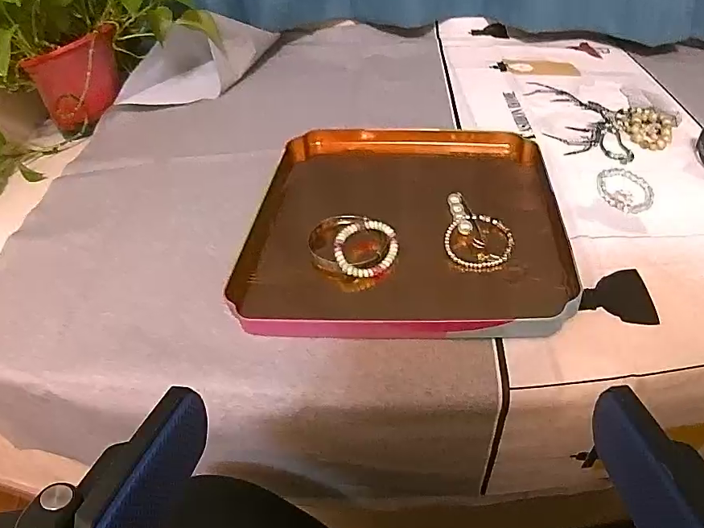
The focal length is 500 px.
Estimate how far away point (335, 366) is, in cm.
31.2
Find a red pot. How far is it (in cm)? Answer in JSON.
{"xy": [78, 82], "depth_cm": 55.2}
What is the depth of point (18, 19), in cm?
45.3
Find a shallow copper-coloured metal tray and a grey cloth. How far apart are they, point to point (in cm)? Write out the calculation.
Shallow copper-coloured metal tray: at (395, 177), depth ≈ 47.0 cm
Grey cloth: at (100, 307), depth ≈ 35.8 cm
Gap in the image plane ≈ 27.2 cm
Depth gap = 47.0 − 35.8 = 11.2 cm
Distance = √(gap in the image plane² + depth gap²) = √(27.2² + 11.2²) = 29.4 cm
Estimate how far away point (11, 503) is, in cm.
68.6
